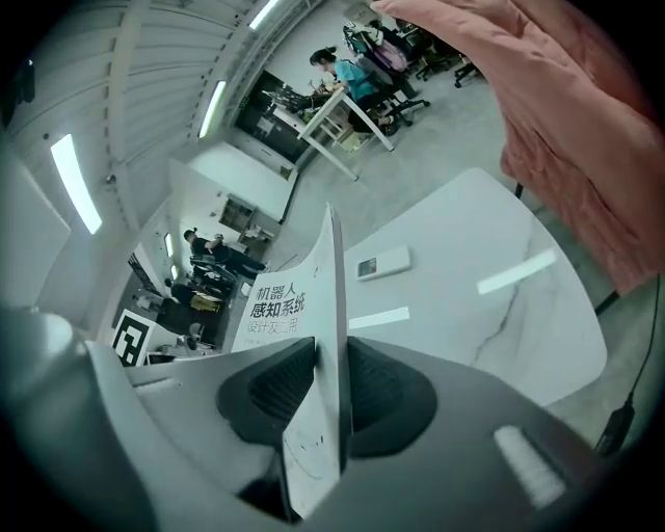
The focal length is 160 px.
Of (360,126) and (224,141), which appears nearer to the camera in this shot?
(360,126)

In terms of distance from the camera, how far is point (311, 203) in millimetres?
2470

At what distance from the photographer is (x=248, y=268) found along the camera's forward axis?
8.477ft

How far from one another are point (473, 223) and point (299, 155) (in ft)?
17.69

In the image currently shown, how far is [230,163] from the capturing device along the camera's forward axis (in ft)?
9.45

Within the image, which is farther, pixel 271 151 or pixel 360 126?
pixel 271 151

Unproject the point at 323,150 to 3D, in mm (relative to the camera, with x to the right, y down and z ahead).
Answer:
(-47, -1072, 1359)

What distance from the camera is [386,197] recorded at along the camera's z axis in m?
1.16

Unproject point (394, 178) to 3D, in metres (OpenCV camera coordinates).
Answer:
(0.541, -0.677, 1.164)

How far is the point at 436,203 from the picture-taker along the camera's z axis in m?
0.35

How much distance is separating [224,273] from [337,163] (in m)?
2.32

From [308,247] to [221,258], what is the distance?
1469 millimetres

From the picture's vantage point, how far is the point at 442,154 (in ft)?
2.82

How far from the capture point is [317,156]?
386.6cm

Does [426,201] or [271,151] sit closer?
[426,201]

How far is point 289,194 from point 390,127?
2953mm

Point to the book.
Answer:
(271, 300)

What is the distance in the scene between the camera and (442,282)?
0.28 metres
